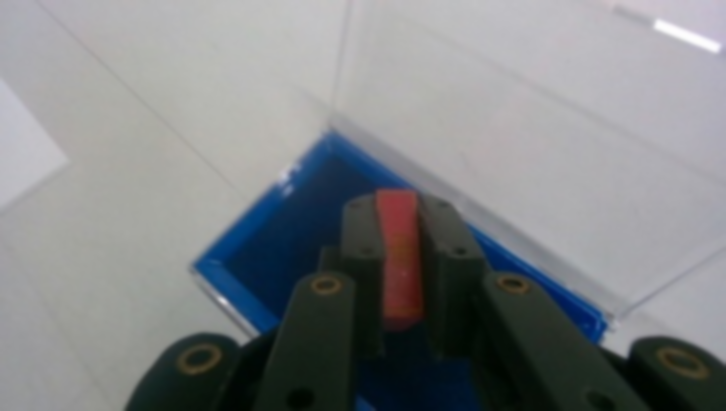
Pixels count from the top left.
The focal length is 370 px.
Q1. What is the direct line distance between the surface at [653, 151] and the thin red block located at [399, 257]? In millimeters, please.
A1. 157 millimetres

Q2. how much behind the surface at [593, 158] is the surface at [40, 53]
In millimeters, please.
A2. 52 millimetres

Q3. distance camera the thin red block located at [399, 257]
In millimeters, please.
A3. 94 millimetres

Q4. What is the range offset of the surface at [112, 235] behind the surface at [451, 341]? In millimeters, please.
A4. 95 millimetres

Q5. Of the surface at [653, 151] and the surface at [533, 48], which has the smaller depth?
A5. the surface at [653, 151]

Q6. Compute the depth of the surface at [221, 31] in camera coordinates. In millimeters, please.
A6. 227 millimetres

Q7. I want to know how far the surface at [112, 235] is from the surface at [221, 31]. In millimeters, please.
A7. 136 millimetres

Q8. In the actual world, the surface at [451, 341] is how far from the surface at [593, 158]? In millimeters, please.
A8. 143 millimetres

